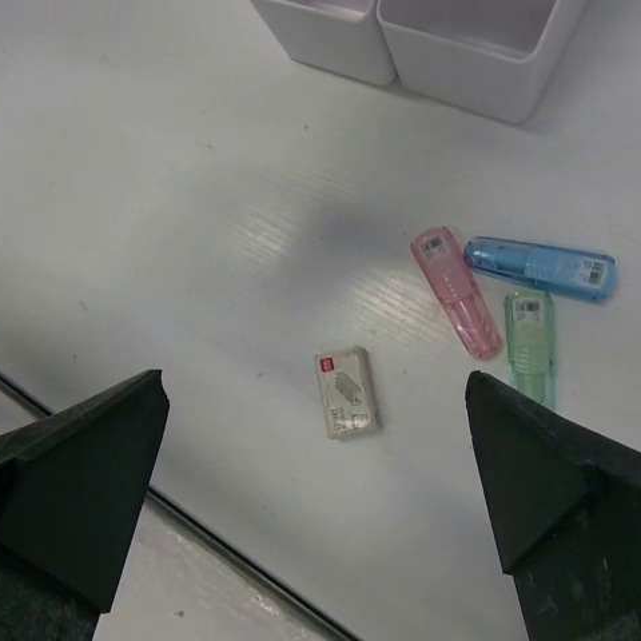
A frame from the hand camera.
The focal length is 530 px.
Give an estimate of the overall length of the blue marker seen at (x=568, y=273).
[1] 8 cm
[2] 5 cm
Answer: 1
Camera distance of the blue marker seen at (x=568, y=273)?
[1] 10 cm
[2] 30 cm
[3] 17 cm
Answer: 2
What distance separates the white compartment block seen at (x=337, y=34) from the camera?
[1] 79 cm
[2] 20 cm
[3] 50 cm
[4] 32 cm
Answer: 4
